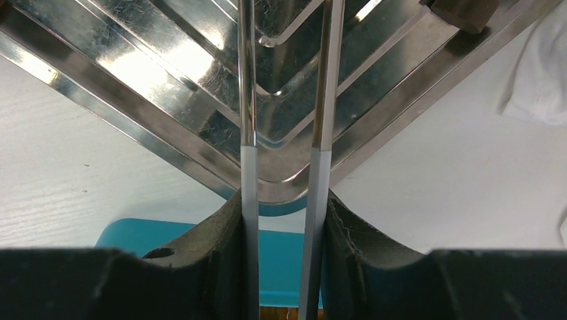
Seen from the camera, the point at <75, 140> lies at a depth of 19.1 centimetres.
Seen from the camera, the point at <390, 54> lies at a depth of 17.8 centimetres.
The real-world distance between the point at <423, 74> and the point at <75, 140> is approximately 20.5 centimetres.
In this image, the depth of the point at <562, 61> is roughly 16.6 centimetres.
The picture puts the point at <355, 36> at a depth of 17.1 centimetres.
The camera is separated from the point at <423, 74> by 18.3 centimetres.
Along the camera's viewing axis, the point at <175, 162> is 19.5 centimetres out.
